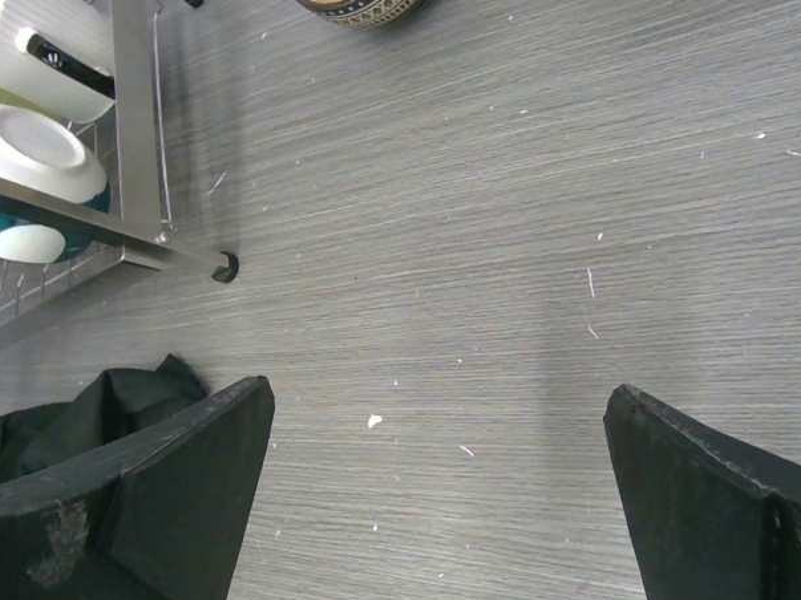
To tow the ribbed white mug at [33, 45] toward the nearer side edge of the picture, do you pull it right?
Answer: no
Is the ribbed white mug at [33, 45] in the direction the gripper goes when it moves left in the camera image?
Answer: yes
